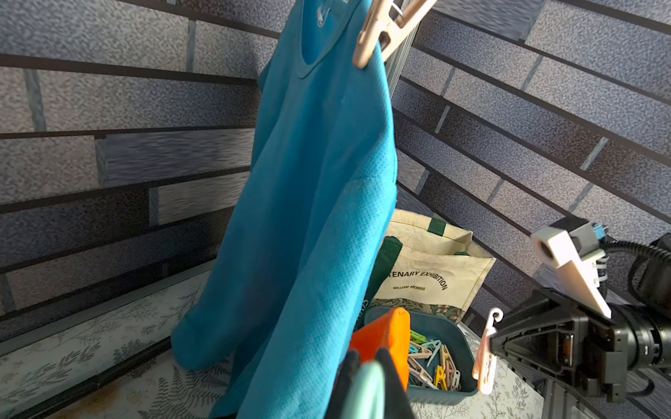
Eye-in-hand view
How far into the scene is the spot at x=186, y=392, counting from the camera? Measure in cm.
49.4 centimeters
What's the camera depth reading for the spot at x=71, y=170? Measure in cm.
44.2 centimeters
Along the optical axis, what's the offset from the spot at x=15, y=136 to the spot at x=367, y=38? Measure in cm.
-23.0 centimeters
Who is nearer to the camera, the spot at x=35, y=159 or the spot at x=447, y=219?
the spot at x=35, y=159
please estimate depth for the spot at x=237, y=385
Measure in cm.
45.3 centimeters
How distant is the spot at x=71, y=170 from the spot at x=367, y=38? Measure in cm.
47.7 centimeters
